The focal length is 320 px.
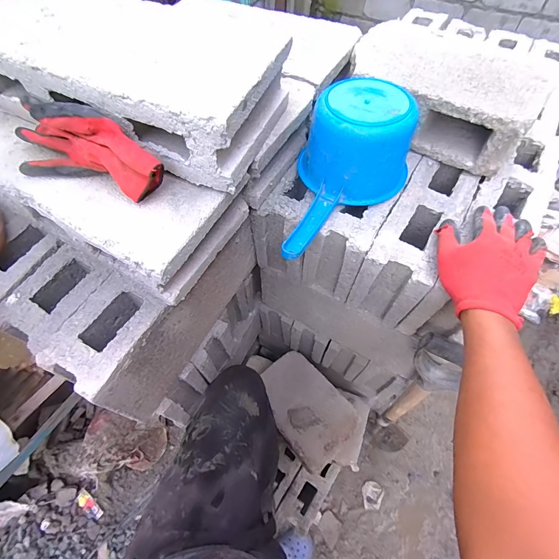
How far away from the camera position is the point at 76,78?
1.041ft

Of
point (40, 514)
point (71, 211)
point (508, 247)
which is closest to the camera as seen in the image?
point (71, 211)

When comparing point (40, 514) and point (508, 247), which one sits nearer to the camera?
point (508, 247)

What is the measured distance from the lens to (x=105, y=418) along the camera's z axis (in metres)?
1.277

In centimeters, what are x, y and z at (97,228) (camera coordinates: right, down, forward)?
(-20.6, -5.8, 34.8)

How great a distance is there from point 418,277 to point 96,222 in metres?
0.416

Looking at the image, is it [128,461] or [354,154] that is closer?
[354,154]

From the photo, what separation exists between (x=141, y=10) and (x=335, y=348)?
2.414ft

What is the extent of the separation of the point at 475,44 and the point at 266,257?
1.599ft

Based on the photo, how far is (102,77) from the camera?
315mm

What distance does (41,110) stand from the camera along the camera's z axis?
0.322m

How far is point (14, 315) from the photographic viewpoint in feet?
1.286

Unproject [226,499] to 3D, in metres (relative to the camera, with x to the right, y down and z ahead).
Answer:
(-0.091, 0.365, 0.535)

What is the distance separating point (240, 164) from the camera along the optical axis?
37.3 centimetres

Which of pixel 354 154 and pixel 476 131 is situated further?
pixel 476 131

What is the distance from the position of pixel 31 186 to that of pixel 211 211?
22.4 centimetres

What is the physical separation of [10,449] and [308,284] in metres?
0.845

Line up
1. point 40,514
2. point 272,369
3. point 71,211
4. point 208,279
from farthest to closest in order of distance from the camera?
1. point 40,514
2. point 272,369
3. point 208,279
4. point 71,211

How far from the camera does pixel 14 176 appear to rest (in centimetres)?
37.2

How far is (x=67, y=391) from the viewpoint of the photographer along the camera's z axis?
1191 mm

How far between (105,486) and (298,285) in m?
1.127

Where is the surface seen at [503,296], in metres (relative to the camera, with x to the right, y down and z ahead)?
(0.253, 0.019, 0.378)

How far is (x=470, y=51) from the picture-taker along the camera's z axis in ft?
1.700
